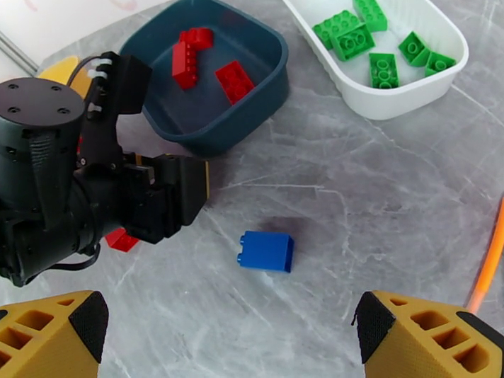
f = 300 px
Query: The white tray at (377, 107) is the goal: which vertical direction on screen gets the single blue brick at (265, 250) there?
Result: up
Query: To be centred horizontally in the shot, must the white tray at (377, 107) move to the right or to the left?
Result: left
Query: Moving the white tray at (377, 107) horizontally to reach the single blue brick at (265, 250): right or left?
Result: left
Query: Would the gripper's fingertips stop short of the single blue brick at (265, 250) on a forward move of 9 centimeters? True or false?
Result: true
